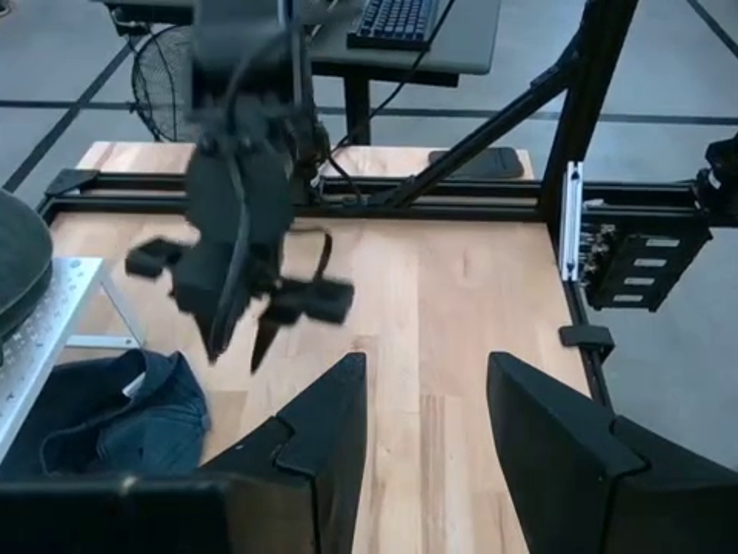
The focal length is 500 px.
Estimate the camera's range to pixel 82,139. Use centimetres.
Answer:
246.2 cm
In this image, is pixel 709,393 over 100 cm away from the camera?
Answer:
Yes
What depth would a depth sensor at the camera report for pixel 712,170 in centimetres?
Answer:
68.6 cm
